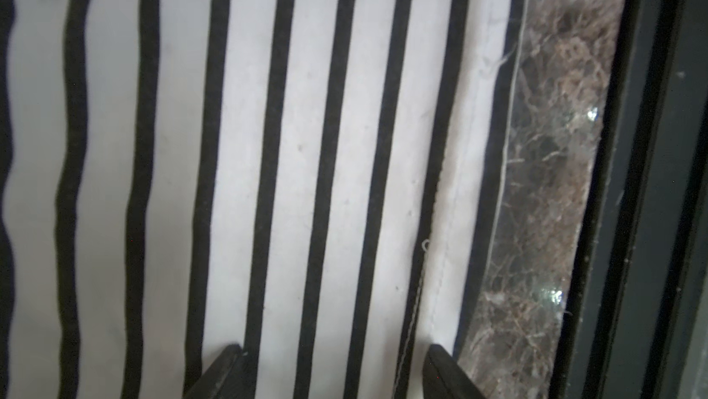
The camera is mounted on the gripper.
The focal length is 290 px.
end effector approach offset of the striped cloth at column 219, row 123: 2.5 centimeters
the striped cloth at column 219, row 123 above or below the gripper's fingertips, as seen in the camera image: above
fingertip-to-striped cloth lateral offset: left: 3.5 centimeters
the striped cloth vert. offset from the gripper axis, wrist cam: up: 6.7 centimeters
